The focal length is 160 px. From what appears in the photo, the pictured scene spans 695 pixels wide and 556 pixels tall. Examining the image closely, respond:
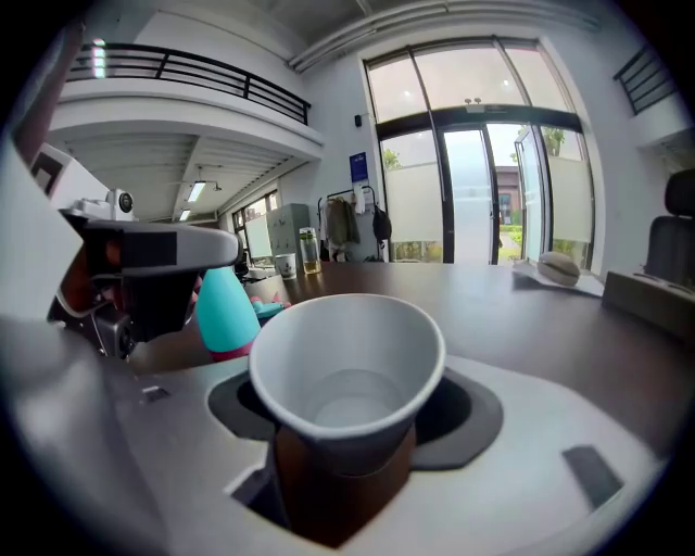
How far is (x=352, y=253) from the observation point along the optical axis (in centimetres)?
285.8

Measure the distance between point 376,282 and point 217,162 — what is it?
3846 mm

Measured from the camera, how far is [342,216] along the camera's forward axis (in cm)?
245.0

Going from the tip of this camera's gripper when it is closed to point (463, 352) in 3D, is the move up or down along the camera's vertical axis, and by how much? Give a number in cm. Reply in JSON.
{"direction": "down", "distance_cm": 3.9}

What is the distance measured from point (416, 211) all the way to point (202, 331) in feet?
9.151

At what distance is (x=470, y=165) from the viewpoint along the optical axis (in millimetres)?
1805

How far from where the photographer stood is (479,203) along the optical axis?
190.0 cm

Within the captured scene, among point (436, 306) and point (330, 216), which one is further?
point (330, 216)

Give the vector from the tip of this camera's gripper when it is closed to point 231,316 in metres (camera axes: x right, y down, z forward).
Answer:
(-0.140, 0.004, 0.066)

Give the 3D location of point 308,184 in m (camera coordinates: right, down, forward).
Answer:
(-0.824, -1.735, 2.996)

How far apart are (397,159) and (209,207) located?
649.1 cm

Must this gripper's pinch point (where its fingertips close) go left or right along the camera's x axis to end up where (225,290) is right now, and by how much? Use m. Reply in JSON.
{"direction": "left", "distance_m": 0.150}

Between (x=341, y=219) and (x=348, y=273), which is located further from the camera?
(x=341, y=219)

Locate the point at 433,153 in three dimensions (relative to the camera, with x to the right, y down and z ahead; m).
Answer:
(1.281, -1.793, 2.024)

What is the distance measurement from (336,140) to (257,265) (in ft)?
14.847

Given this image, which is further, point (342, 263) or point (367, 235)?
point (367, 235)

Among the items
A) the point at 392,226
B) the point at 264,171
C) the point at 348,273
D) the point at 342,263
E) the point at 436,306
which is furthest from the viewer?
the point at 264,171

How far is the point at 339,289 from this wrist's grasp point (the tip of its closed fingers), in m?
0.303

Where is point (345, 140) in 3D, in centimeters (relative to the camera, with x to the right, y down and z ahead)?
(-7.3, -222.2, 235.7)

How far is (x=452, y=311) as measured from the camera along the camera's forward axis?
0.786ft

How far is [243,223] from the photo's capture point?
4996 mm

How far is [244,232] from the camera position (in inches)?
200.96

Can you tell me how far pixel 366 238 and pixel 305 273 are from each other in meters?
2.142

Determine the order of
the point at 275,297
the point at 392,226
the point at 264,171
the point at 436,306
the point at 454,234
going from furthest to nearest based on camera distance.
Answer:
1. the point at 264,171
2. the point at 392,226
3. the point at 454,234
4. the point at 275,297
5. the point at 436,306

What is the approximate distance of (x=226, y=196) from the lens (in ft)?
13.634

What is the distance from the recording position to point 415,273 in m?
0.480

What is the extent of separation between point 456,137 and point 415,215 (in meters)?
1.403
